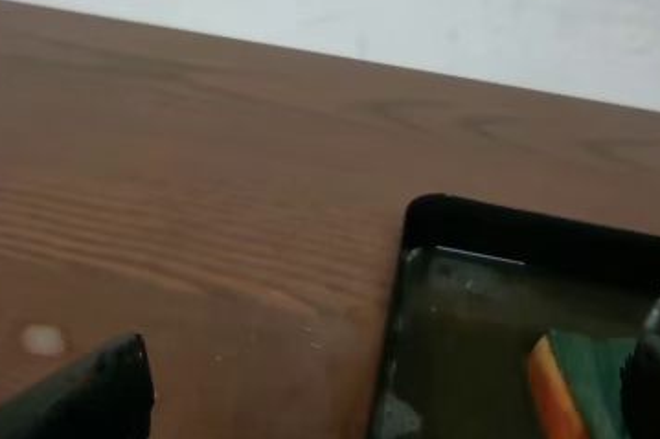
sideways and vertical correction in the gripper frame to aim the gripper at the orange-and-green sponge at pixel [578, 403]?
right by 3.3in, then down by 5.5in
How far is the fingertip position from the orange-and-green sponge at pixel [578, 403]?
~7.8in
